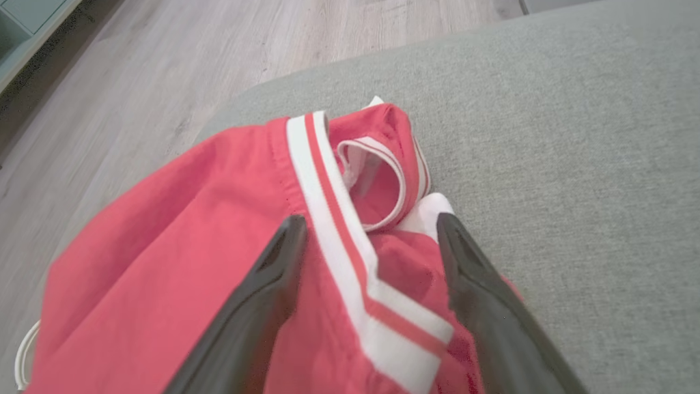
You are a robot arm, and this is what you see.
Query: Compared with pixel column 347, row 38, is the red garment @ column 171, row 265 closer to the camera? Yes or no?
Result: yes
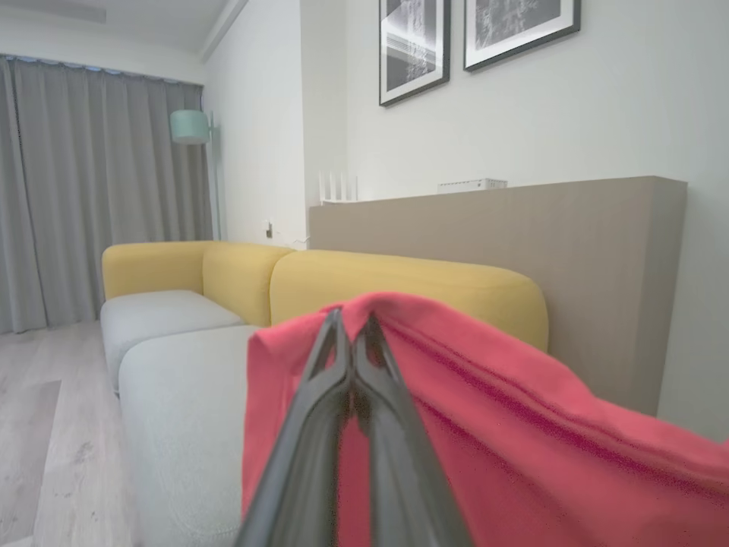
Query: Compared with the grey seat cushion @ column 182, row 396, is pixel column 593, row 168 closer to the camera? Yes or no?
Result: no
